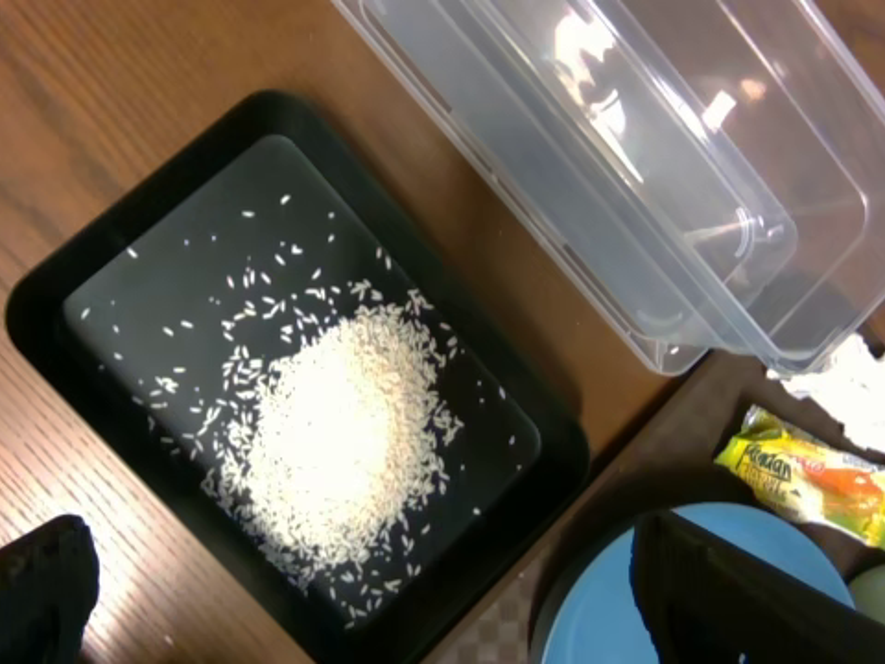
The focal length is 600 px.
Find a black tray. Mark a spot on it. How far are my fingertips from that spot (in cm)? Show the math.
Where the fingertips would meet: pixel (353, 545), depth ~ 9.5 cm
Black tray: pixel (135, 279), depth ~ 32.7 cm
Ahead = object depth - fingertip depth = 32.7 - 9.5 = 23.2 cm
Right of the fingertips ~ -12.1 cm
Down from the fingertips ~ -6.3 cm
Distance = sqrt(ahead**2 + right**2 + down**2) = sqrt(23.2**2 + (-12.1)**2 + (-6.3)**2) = 26.9 cm
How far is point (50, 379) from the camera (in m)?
0.305
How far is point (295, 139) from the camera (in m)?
0.338
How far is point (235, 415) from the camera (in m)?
0.333
